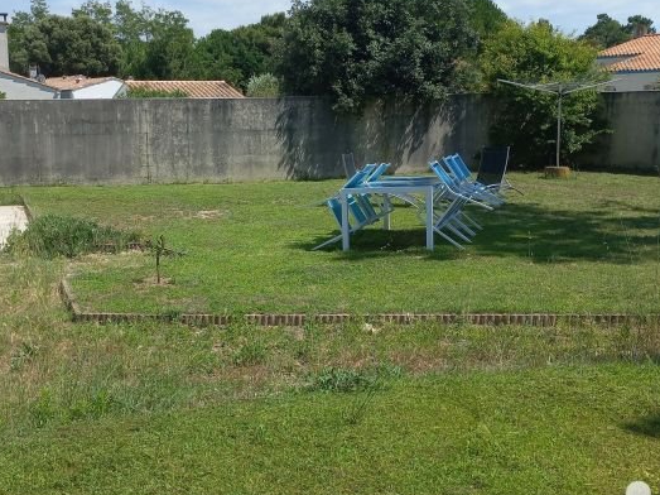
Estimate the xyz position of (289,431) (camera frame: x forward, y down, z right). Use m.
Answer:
(4.01, 0.82, -0.18)

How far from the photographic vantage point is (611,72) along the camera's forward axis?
67.0ft

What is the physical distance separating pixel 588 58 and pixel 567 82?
7.49 ft

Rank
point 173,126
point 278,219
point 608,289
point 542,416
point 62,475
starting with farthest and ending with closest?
point 173,126
point 278,219
point 608,289
point 542,416
point 62,475

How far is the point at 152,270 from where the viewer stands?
8392 millimetres

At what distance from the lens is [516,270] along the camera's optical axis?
8.47 meters

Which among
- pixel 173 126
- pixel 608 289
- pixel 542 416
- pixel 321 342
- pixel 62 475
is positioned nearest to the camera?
pixel 62 475

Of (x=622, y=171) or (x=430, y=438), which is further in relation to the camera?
(x=622, y=171)

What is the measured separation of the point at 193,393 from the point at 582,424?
1949mm

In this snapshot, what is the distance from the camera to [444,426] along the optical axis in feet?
13.5

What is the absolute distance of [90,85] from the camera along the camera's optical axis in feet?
114

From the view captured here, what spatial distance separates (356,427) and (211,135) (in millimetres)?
15293

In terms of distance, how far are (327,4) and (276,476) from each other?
54.2 feet

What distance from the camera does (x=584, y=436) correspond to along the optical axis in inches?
160

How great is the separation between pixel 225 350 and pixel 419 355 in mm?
1260

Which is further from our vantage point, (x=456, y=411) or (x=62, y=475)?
(x=456, y=411)

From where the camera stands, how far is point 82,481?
345cm

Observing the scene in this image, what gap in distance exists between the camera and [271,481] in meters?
3.52

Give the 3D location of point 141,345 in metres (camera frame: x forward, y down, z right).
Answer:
(5.94, 0.66, -1.26)

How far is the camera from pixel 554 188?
624 inches

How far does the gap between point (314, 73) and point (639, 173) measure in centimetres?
685

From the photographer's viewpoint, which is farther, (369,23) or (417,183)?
(369,23)

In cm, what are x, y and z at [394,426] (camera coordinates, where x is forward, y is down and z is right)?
(410, 80, 29)
